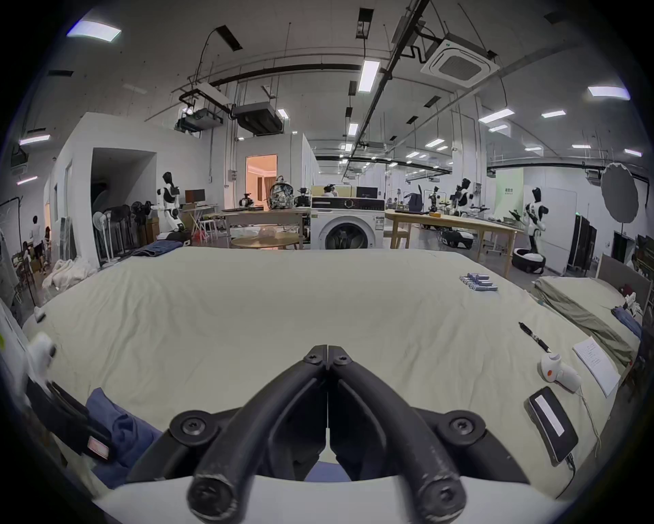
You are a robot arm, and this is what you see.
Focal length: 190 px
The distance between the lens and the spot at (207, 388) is 0.8 feet.
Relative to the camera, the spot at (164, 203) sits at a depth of 9.2 feet.
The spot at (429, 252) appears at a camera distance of 3.3 feet.
